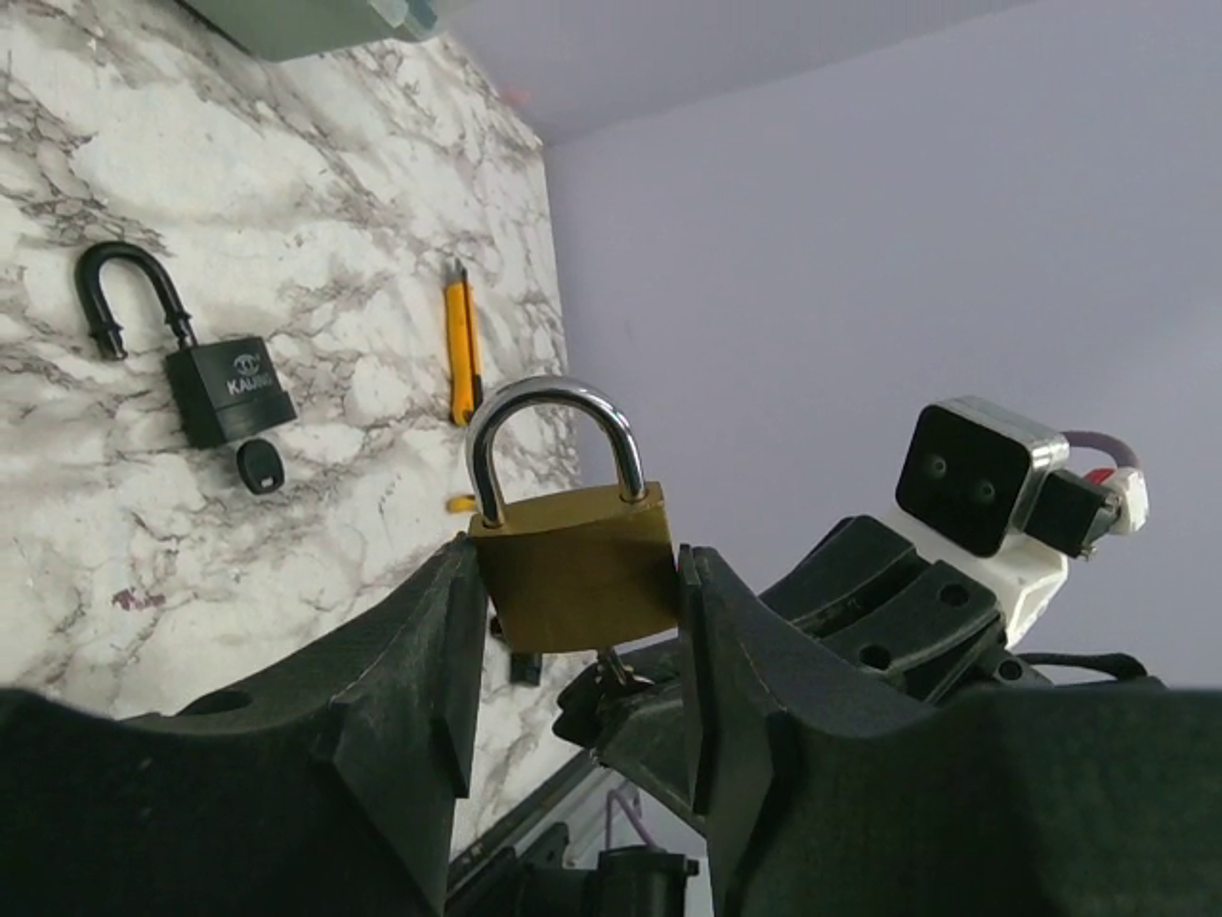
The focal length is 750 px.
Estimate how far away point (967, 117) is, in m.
0.805
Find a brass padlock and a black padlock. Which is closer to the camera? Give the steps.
Brass padlock: at (575, 562), depth ≈ 13.9 cm
Black padlock: at (226, 390), depth ≈ 35.8 cm
Compare the depths: 13.9 < 35.8
Closer: brass padlock
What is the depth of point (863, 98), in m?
0.841
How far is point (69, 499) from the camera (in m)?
0.304
